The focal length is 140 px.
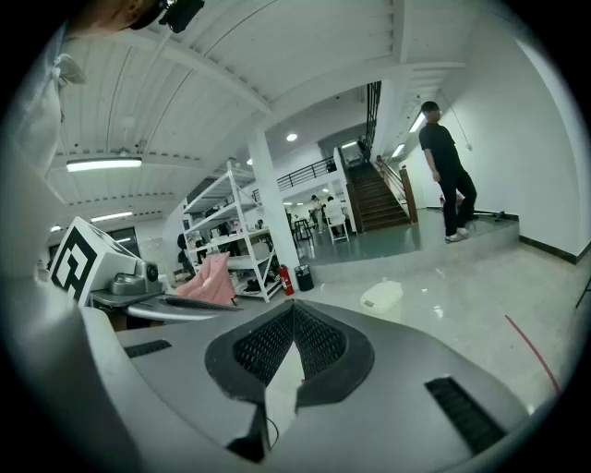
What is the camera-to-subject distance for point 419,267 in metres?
1.379

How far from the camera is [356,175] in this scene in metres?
5.875

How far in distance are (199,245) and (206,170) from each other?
66.76 inches

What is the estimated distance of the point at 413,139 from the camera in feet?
10.933

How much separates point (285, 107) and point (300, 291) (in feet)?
8.814

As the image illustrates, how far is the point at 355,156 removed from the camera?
7317 millimetres

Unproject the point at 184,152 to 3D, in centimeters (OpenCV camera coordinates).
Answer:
(-212.0, -153.2, 199.0)

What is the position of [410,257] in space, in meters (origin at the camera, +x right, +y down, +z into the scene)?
(1.398, 0.287, 1.420)

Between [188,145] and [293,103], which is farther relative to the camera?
[188,145]

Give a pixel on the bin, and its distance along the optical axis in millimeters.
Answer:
[382,297], 755 millimeters

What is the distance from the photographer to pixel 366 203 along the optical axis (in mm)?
4064

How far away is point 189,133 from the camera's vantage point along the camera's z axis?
5.333 feet

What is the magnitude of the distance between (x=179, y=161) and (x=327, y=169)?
266.80 inches

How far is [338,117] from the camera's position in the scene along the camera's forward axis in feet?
18.445

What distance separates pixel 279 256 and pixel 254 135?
1921 millimetres

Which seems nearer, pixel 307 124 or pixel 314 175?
pixel 307 124

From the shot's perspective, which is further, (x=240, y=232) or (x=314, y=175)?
(x=314, y=175)

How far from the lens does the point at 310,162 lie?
24.493 feet
